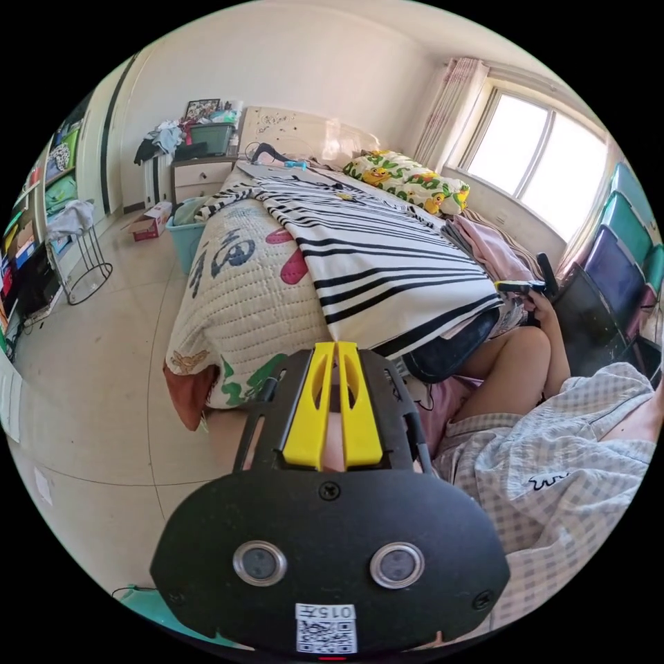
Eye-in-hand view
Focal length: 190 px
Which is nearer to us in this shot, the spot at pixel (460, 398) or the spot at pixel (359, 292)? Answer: the spot at pixel (359, 292)
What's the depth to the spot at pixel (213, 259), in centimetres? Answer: approx. 21.1 centimetres
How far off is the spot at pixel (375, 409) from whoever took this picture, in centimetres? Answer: approx. 7.7 centimetres
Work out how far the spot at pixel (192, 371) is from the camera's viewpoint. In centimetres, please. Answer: approx. 27.0 centimetres
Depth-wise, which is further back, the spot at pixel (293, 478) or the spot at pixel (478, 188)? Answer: the spot at pixel (478, 188)
